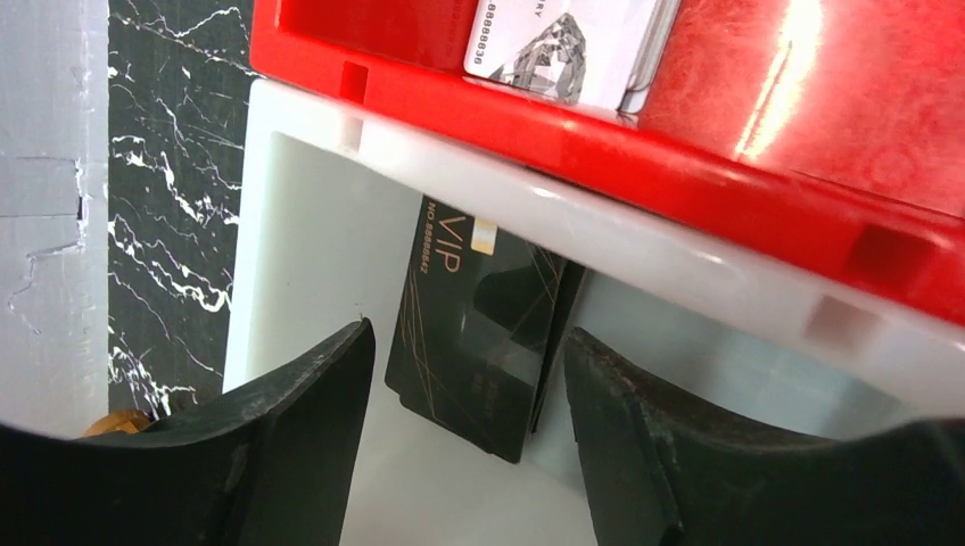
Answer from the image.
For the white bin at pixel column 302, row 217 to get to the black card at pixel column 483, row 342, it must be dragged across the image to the right.
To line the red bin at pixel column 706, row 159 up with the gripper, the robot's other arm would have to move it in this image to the left.
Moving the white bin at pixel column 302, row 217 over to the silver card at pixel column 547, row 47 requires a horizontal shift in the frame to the right.
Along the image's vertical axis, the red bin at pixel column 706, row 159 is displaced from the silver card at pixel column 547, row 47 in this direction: down.
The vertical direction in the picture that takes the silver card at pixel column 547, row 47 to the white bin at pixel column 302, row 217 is down.
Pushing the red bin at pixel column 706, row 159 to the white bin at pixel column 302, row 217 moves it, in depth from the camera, farther
